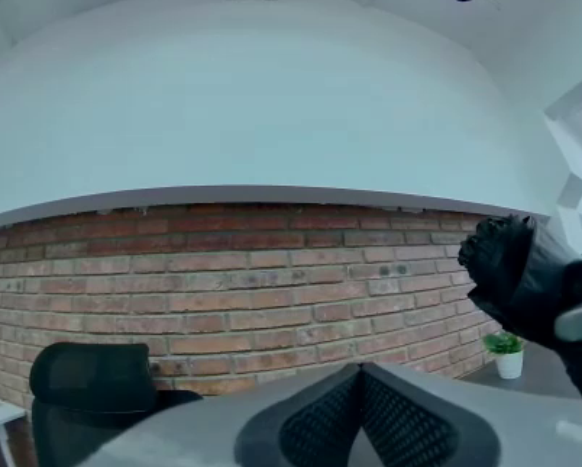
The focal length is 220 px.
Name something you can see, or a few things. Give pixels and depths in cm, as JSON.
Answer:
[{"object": "umbrella", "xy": [527, 276], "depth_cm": 10.0}]

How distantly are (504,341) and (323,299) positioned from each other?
62.2cm

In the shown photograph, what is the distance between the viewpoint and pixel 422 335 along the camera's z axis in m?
0.585

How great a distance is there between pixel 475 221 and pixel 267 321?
0.948 m

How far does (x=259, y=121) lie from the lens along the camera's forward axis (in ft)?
2.029

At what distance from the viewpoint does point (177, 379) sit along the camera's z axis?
0.519 metres

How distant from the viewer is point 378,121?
66.0 centimetres

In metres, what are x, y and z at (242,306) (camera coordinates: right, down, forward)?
(-0.138, 0.198, 0.595)

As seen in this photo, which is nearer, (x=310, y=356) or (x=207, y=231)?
(x=310, y=356)

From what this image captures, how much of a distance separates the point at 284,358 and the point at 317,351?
0.095 meters

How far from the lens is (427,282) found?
0.647m

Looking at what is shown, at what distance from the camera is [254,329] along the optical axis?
1.898 ft

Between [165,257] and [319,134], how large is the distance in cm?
56.6

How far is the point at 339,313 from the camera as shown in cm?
60.2

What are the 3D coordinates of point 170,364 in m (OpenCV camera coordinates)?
(-0.347, 0.342, 0.530)

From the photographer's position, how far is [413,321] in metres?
0.601

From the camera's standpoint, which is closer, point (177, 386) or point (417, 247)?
point (177, 386)

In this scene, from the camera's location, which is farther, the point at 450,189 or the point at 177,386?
the point at 450,189
